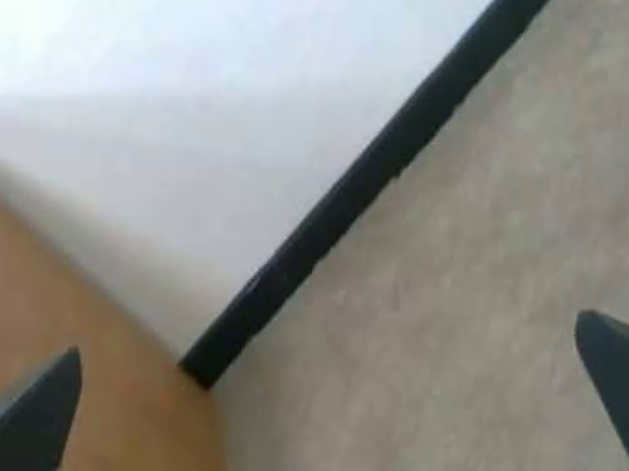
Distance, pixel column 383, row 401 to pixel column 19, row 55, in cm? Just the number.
43.2
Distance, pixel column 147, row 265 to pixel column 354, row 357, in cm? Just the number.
25.0
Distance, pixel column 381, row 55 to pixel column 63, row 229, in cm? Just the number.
37.6
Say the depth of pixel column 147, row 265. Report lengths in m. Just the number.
0.701
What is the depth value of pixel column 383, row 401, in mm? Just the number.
623
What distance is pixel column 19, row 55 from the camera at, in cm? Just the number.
56.4
